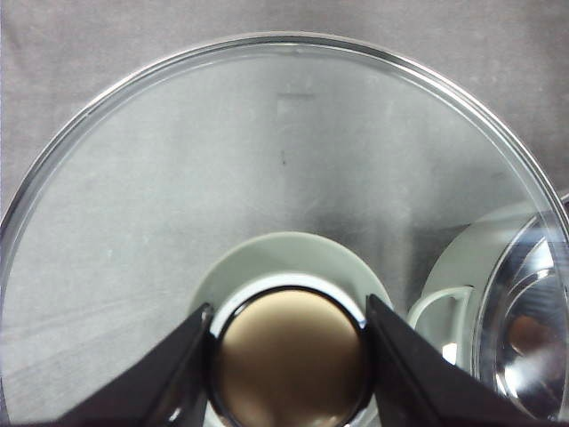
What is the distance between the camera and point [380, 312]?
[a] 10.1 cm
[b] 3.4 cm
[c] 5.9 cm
[a] 10.1 cm
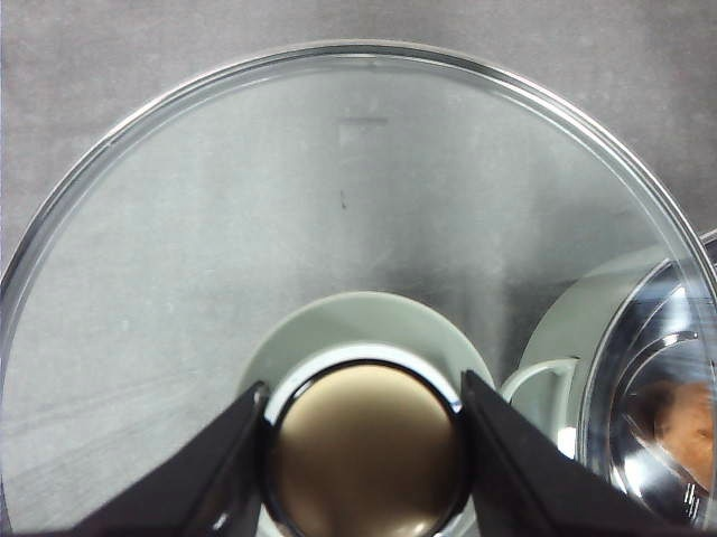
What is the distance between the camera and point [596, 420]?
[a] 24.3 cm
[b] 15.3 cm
[a] 24.3 cm
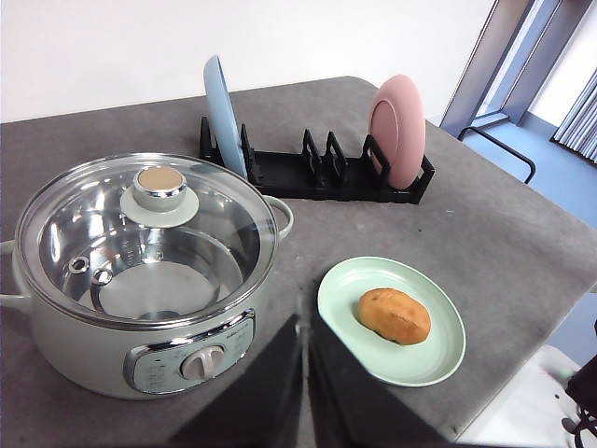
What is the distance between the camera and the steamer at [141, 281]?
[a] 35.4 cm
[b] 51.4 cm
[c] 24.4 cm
[b] 51.4 cm
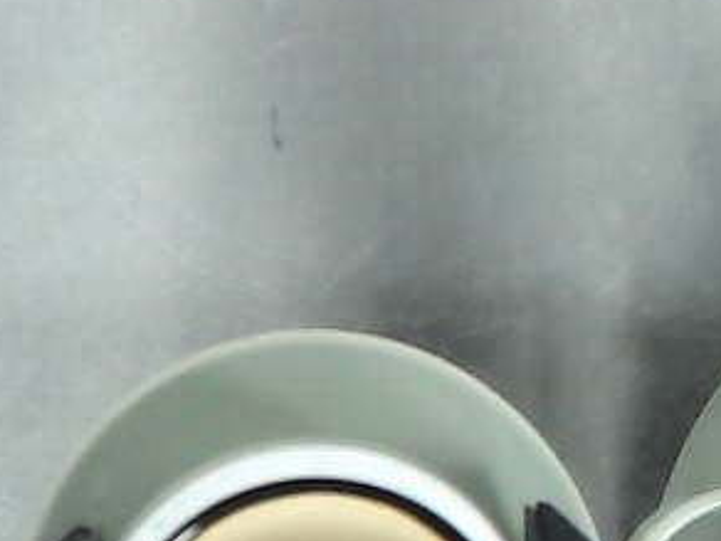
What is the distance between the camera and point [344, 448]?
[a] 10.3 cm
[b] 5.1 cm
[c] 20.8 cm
[a] 10.3 cm
